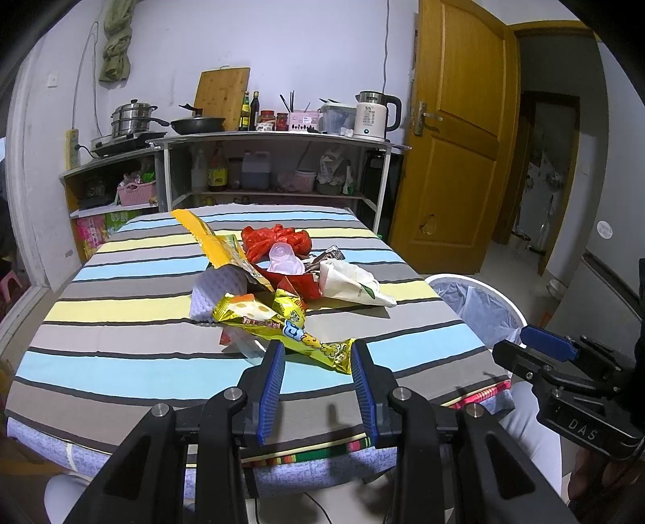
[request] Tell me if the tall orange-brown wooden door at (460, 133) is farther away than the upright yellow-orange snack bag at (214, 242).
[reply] yes
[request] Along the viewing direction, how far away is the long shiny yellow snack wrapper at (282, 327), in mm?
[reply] ~189 mm
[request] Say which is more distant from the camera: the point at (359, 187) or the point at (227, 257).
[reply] the point at (359, 187)
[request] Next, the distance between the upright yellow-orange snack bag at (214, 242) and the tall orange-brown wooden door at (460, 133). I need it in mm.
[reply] ~1399 mm
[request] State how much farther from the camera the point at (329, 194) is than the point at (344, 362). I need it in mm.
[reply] ~1103 mm
